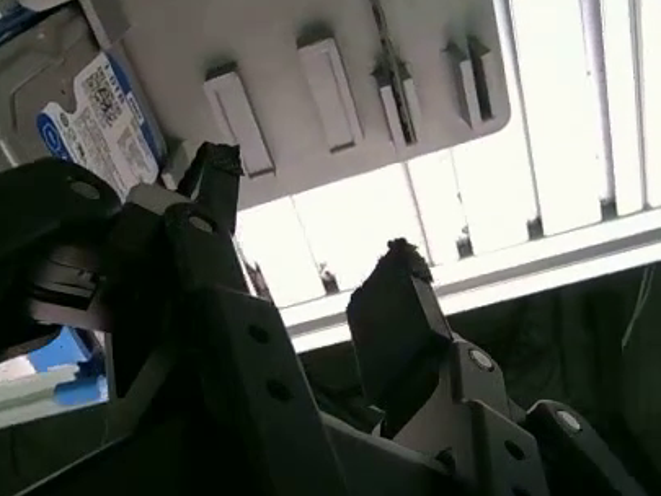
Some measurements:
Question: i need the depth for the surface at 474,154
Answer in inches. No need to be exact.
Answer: 14 in.

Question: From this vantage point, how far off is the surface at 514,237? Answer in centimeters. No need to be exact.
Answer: 38 cm.

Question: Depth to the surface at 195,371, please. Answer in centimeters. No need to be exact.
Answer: 9 cm.

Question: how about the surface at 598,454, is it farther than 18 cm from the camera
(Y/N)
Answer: N.

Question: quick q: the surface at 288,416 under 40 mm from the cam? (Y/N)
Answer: N.

